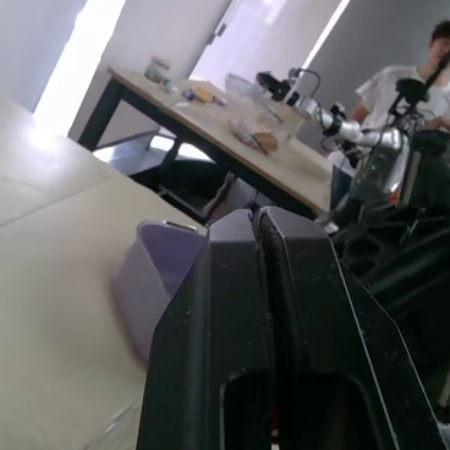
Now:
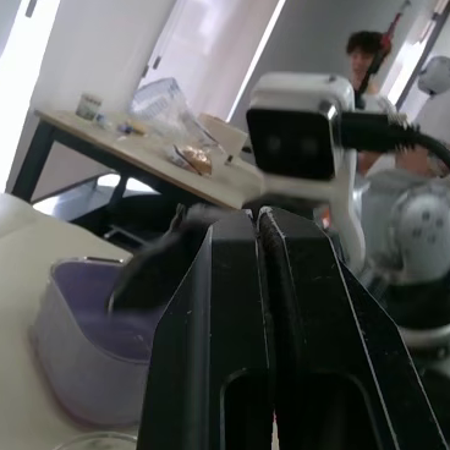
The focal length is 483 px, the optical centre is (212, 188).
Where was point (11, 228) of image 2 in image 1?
[92, 182]
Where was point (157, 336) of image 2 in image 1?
on the gripper
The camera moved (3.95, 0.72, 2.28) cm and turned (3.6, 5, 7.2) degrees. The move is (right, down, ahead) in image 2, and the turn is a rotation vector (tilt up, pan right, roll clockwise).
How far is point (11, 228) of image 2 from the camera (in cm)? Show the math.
Match in image 1: (92, 182)
Lens distortion: small
With the camera's turn undone = (92, 182) rotated by (-3.6, -5, -7.2) degrees = (48, 231)
Parallax in x = 48 − 11 = 37 px
Pixels from centre = 48 − 212 = -164 px
Depth = (focal length × move right − pixels from centre × move ahead) ÷ parallax = (483 × 3.95 − (-164) × 2.28) ÷ 37 = (1907.85 − (-373.92)) ÷ 37 = 2281.77 ÷ 37 = 61.7 cm
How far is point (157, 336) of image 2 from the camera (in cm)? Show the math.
Match in image 1: it moves with the camera, so can't triangulate
Depth by eye ≈ 6.6 cm
